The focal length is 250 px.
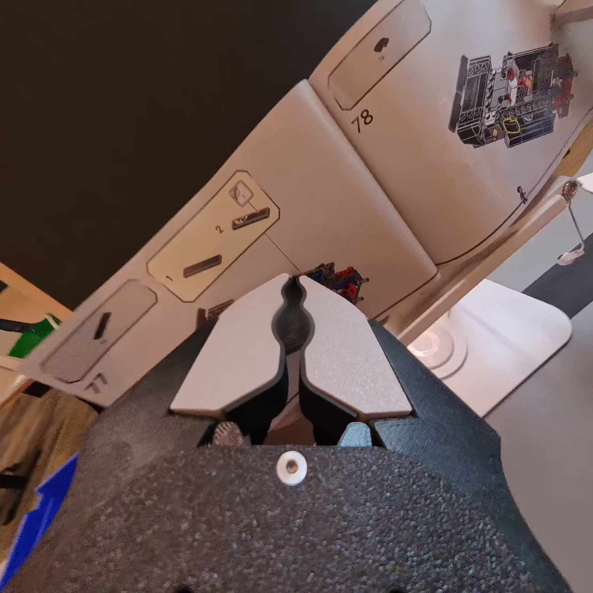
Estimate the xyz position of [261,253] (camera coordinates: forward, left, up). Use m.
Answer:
(0.126, 0.018, 0.022)

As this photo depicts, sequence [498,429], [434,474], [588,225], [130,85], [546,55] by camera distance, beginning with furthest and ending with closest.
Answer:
1. [588,225]
2. [498,429]
3. [546,55]
4. [130,85]
5. [434,474]

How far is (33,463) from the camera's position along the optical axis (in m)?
2.28

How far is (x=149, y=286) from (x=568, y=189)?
0.24 metres

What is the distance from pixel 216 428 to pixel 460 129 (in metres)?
0.17

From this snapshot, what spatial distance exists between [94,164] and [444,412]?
156 millimetres

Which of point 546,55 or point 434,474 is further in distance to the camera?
point 546,55

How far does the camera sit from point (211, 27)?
0.10 metres

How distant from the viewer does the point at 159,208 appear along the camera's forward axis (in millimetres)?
114

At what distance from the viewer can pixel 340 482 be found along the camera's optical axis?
0.05m

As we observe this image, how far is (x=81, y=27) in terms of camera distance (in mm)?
94

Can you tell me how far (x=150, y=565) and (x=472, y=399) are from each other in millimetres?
291

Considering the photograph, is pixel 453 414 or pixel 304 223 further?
pixel 304 223

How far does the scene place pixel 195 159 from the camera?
112 mm

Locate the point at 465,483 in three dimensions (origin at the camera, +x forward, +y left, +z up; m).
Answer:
(0.051, -0.034, -0.038)

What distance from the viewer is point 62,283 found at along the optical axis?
0.12 m

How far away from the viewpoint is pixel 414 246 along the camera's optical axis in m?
0.14
